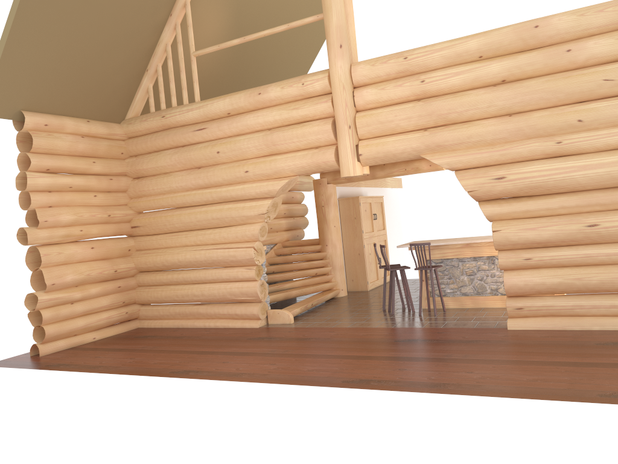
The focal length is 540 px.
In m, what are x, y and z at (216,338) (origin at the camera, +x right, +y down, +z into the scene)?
(-1.65, 1.89, 9.57)

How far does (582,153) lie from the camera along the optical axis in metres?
7.61

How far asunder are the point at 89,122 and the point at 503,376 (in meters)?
8.97

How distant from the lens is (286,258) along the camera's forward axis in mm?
12957

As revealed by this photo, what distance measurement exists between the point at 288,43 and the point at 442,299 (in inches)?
331

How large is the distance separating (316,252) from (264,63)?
526 cm

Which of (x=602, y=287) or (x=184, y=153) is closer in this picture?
(x=602, y=287)

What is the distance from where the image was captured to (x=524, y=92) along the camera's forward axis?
7.76m

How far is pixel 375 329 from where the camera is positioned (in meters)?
8.93

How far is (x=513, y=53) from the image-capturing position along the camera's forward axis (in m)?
7.99

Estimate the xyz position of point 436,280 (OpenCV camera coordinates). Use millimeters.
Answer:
(2345, 893, 9833)

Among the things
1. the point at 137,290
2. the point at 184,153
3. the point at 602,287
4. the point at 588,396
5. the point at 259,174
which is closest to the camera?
the point at 588,396

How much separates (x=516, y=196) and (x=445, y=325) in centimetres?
235

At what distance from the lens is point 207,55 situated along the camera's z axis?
1234 cm

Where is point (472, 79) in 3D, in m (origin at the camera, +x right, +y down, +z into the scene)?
(2.49, -2.33, 8.17)

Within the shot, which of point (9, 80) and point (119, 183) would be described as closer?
point (9, 80)

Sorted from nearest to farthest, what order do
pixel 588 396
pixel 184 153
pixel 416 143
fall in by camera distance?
pixel 588 396
pixel 416 143
pixel 184 153

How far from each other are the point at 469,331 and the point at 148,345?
5.51m

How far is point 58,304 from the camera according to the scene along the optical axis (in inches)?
391

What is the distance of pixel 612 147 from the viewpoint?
7.38 metres

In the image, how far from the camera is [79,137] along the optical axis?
1050cm

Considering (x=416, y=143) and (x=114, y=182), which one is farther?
(x=114, y=182)

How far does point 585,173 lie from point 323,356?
4.43 m
